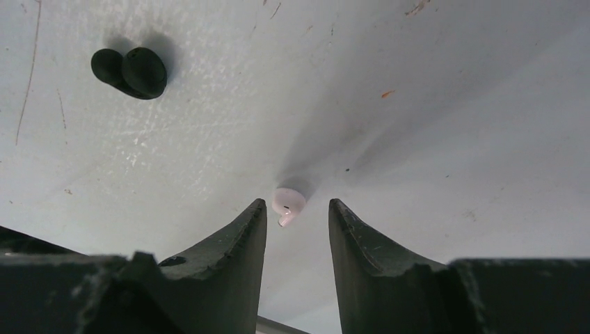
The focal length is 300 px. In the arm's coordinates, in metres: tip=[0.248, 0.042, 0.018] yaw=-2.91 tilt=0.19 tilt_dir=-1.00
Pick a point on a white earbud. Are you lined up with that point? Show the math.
White earbud: pixel (288, 202)
Going straight down, the gripper lands at: (297, 182)
Error right in the image ~ -0.005 m
Error up in the image ~ -0.008 m
Image right, in the arm's axes = (cos(yaw), sin(yaw)) = (cos(-2.91), sin(-2.91)) = (-0.973, -0.230)
Image up, in the arm's axes = (-sin(yaw), cos(yaw)) = (0.230, -0.973)
Move = error right * image right + error up * image up = -0.005 * (-0.973, -0.230) + (-0.008) * (0.230, -0.973) = (0.003, 0.009) m
New position = tip + move = (0.248, 0.042) + (0.003, 0.009) = (0.251, 0.051) m
Distance to move = sqrt(0.003**2 + 0.009**2) = 0.009 m
Lined up (within 0.02 m)? 0.009 < 0.02, so yes
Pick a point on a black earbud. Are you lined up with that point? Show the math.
Black earbud: pixel (131, 70)
Going straight down, the gripper lands at: (297, 182)
Error right in the image ~ -0.060 m
Error up in the image ~ 0.068 m
Image right, in the arm's axes = (cos(yaw), sin(yaw)) = (cos(-2.91), sin(-2.91)) = (-0.973, -0.230)
Image up, in the arm's axes = (-sin(yaw), cos(yaw)) = (0.230, -0.973)
Move = error right * image right + error up * image up = -0.060 * (-0.973, -0.230) + 0.068 * (0.230, -0.973) = (0.074, -0.052) m
New position = tip + move = (0.248, 0.042) + (0.074, -0.052) = (0.322, -0.010) m
Distance to move = sqrt(0.074**2 + (-0.052)**2) = 0.090 m
Lined up (within 0.02 m)? 0.090 >= 0.02, so no
